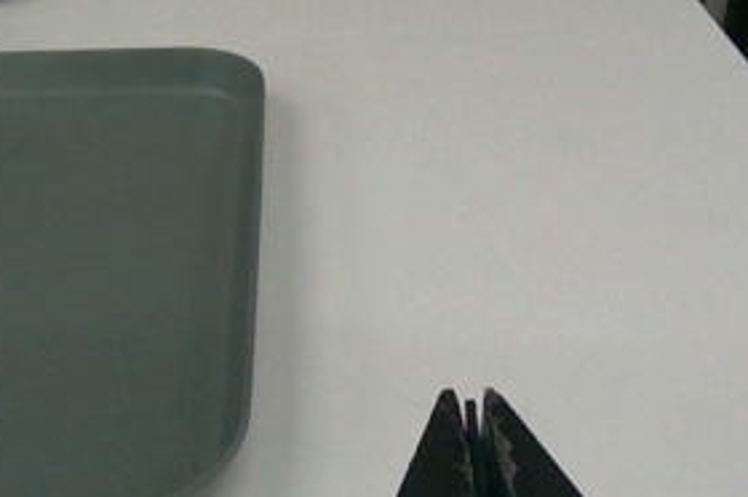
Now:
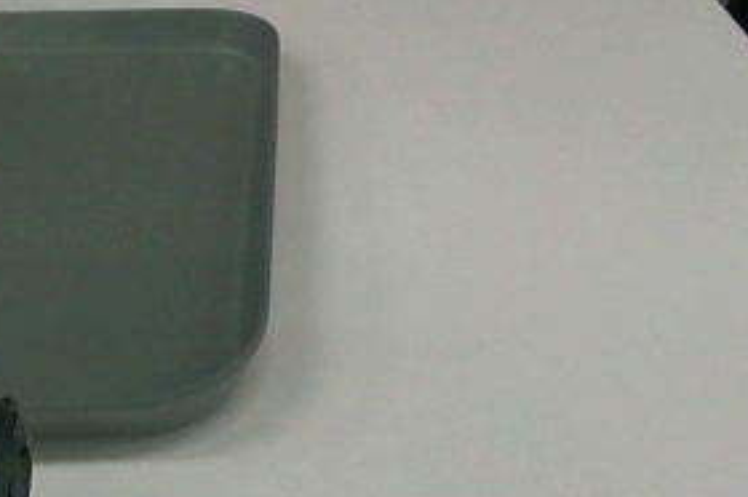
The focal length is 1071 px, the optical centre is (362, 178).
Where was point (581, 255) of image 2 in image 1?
[585, 323]
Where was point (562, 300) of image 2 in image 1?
[566, 377]
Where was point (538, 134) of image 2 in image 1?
[538, 183]
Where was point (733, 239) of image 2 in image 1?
[745, 302]
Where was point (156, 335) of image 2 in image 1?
[133, 423]
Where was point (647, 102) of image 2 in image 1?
[652, 145]
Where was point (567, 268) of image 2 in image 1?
[571, 339]
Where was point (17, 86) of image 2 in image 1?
out of view
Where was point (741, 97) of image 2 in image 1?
out of view
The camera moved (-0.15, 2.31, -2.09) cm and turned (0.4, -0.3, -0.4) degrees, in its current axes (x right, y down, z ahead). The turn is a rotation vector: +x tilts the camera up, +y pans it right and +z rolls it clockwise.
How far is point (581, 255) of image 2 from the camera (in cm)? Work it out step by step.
In image 1: (585, 323)
Lens distortion: small
Without the rotation = (585, 323) rotated by (-0.4, 0.3, 0.4) degrees = (590, 332)
Parallax in y = 332 − 255 = 77 px
Pixels from centre = 332 − 178 = 154 px
Depth = (focal length × move down − pixels from centre × move ahead) / parallax = (1071 × 2.31 − 154 × (-2.09)) / 77 = (2474.01 − (-321.86)) / 77 = 2795.87 / 77 = 36.3 cm
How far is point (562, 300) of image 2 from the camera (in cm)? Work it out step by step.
In image 1: (566, 377)
Lens distortion: small
Without the rotation = (566, 377) rotated by (-0.4, 0.3, 0.4) degrees = (571, 386)
Parallax in y = 386 − 300 = 86 px
Pixels from centre = 386 − 178 = 208 px
Depth = (focal length × move down − pixels from centre × move ahead) / parallax = (1071 × 2.31 − 208 × (-2.09)) / 86 = (2474.01 − (-434.72)) / 86 = 2908.73 / 86 = 33.8 cm
